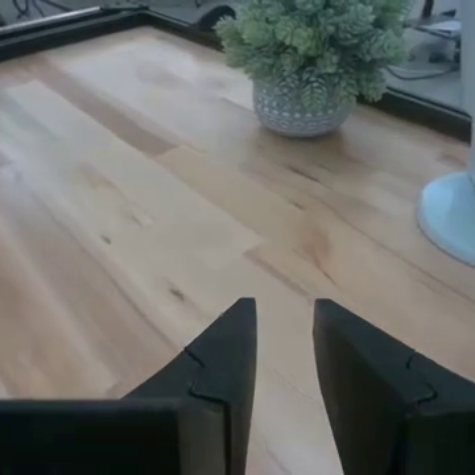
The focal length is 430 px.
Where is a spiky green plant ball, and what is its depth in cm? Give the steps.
Location: (318, 45)
Edges: (226, 54), (404, 54)
Size in the image = 404 - 226 = 178 px
True size ≈ 14.1 cm
Distance = focal length · true size / size in the image = 430 · 14.1 / 178 = 34.1 cm
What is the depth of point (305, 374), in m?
0.219
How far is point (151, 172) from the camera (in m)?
0.367
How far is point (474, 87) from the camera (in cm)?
23.5
